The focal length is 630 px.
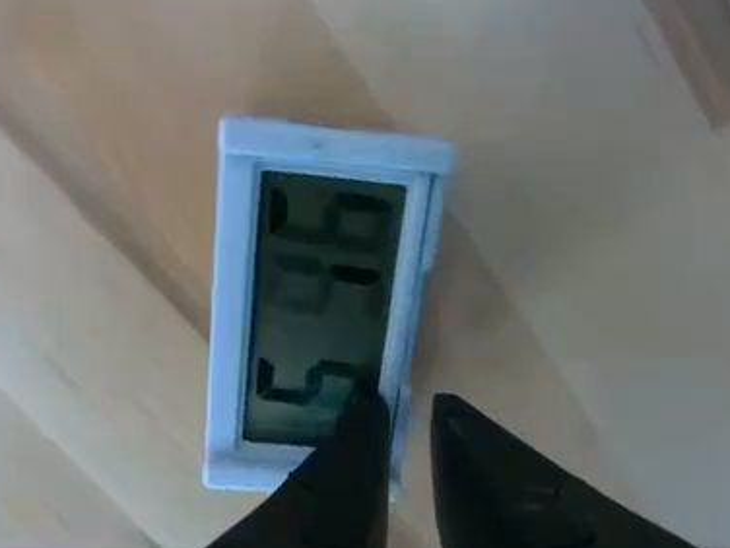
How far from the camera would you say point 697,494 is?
0.428 feet

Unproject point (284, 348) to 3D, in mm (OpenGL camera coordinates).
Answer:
(-13, -12, -100)

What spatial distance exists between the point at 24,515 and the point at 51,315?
0.145 feet

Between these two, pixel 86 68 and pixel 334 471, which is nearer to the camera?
pixel 334 471

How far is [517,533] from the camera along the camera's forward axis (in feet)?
0.213

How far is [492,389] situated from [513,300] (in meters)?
0.018

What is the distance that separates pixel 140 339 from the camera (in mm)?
111

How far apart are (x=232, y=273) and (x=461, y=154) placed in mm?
42

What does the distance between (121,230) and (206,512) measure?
59mm

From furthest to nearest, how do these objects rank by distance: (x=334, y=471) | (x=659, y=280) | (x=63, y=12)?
(x=659, y=280) > (x=63, y=12) > (x=334, y=471)

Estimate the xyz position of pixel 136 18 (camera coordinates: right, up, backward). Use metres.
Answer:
(-0.034, 0.038, -0.095)

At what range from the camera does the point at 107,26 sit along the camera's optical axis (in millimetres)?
95

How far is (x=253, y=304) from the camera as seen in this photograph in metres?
0.098

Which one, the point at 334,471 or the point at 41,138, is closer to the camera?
the point at 334,471

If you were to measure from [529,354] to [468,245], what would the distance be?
25 mm

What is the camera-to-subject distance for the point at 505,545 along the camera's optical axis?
6.9cm

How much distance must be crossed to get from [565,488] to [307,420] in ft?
0.151

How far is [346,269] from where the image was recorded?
98mm

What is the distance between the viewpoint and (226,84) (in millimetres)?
99

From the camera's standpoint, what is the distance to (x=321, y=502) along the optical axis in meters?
0.066

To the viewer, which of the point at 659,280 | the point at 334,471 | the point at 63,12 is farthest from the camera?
the point at 659,280

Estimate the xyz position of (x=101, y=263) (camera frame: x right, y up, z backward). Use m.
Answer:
(-0.045, 0.002, -0.106)
